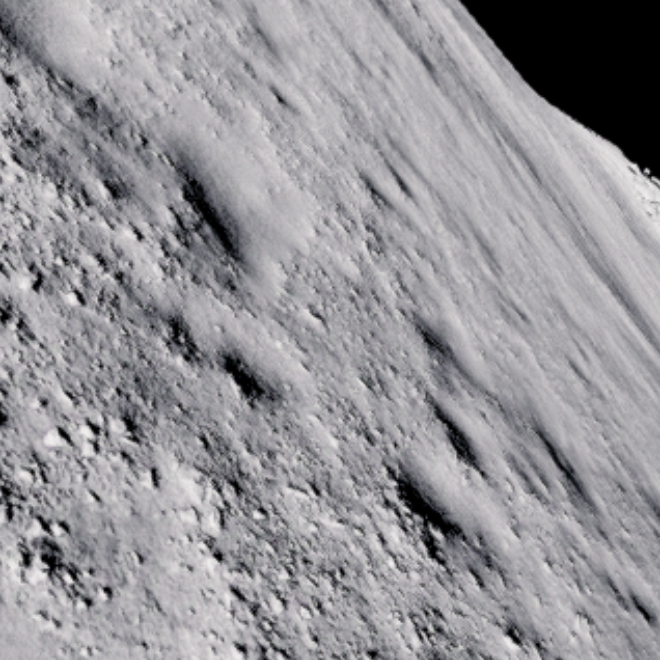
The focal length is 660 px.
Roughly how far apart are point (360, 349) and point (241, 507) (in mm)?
1947

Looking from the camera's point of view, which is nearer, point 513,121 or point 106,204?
point 106,204

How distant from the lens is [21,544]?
89.7 inches

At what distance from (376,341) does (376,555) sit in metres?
1.93

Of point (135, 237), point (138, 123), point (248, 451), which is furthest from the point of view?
point (138, 123)

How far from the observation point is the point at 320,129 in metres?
7.15

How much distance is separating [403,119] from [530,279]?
3.30 m

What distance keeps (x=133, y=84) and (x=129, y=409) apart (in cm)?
285

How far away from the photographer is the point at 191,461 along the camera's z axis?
2986 mm

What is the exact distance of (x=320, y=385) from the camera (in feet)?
13.4

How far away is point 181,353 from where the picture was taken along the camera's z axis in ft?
11.1

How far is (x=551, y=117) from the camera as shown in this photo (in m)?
40.5

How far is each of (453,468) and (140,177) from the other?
9.10 ft

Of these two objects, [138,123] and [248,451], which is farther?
[138,123]

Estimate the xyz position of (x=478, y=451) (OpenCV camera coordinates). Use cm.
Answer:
(117, 93, 508)

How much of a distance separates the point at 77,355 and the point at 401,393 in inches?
96.0

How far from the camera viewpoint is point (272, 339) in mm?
4050

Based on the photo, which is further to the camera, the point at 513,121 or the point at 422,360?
the point at 513,121

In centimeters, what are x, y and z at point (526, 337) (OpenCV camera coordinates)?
(251, 8, 813)

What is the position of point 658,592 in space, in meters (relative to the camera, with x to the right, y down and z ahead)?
(3.08, 2.44, 5.94)

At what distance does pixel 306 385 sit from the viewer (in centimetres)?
399

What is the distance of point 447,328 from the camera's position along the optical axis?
6.31 metres

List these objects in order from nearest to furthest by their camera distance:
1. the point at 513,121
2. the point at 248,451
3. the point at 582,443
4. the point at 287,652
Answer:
the point at 287,652 < the point at 248,451 < the point at 582,443 < the point at 513,121
